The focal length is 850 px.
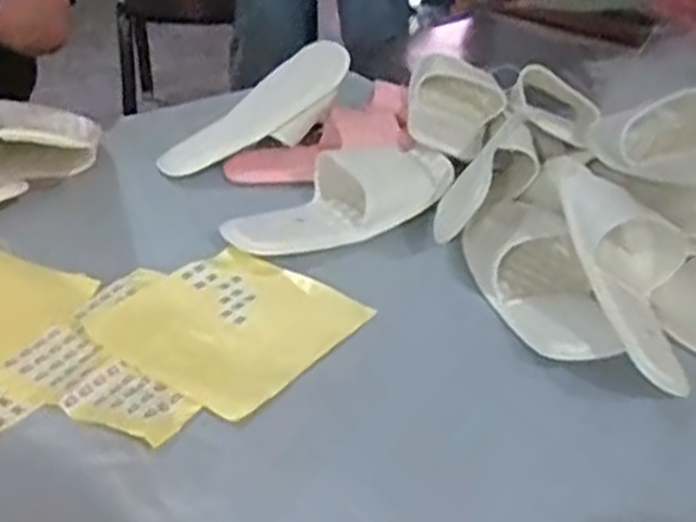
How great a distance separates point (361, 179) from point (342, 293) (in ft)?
0.41

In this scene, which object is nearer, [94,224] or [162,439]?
[162,439]

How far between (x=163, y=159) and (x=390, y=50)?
156.4 cm

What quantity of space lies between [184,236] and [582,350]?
1.299 ft

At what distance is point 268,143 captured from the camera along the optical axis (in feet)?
3.13

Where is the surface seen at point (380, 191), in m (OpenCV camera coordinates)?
(0.030, -0.064, 0.783)

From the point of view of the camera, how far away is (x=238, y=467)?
21.94 inches

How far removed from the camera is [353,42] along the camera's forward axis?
249.8 cm

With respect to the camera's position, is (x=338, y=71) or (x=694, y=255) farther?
(x=338, y=71)

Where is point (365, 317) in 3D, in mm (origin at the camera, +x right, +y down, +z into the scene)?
(15, 45, 689)

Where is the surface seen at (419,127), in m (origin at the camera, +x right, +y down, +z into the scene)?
(0.080, -0.150, 0.958)

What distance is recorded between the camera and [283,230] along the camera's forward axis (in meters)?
0.80

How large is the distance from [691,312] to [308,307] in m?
0.31

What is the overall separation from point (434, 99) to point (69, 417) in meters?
0.57

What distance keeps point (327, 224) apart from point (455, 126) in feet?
0.74

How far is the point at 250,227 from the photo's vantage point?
0.80m

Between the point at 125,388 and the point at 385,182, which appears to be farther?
the point at 385,182

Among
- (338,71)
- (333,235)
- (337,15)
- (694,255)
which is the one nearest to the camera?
(694,255)

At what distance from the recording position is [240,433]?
0.57 metres

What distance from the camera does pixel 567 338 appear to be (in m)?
0.63

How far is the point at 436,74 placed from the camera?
39.34 inches

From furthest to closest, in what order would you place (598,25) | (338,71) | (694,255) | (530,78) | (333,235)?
(598,25)
(530,78)
(338,71)
(333,235)
(694,255)

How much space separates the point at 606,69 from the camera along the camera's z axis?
1485 mm
